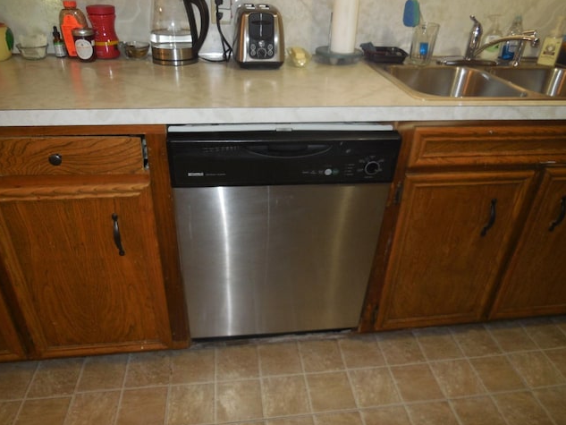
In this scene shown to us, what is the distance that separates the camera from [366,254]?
143 cm

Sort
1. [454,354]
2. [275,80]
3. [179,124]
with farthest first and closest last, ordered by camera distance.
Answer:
1. [454,354]
2. [275,80]
3. [179,124]

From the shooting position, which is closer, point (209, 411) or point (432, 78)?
point (209, 411)

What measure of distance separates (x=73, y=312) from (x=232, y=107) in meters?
0.82

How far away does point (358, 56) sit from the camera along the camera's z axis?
1630 mm

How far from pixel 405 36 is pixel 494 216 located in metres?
0.85

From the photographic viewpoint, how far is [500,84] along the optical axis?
152 centimetres

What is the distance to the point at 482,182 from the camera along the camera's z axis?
1342mm

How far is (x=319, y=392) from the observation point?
1.49m

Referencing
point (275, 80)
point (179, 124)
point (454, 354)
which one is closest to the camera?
point (179, 124)

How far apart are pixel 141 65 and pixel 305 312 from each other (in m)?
1.04

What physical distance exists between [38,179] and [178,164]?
37 centimetres

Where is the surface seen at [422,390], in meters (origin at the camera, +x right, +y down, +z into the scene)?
(0.48, 0.62, 1.51)

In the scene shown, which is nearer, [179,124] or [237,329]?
[179,124]

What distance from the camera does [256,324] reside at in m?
1.56

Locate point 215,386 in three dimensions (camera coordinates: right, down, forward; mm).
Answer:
(-229, 594, 1494)

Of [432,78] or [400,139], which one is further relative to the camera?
[432,78]

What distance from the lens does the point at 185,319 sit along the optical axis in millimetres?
1502

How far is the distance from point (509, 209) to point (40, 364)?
168 cm

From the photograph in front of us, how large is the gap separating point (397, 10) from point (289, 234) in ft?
3.43

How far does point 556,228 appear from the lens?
4.88ft

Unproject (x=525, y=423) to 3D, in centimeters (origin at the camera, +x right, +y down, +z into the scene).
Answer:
(79, 68, 142)

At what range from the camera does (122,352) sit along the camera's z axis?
1.52m
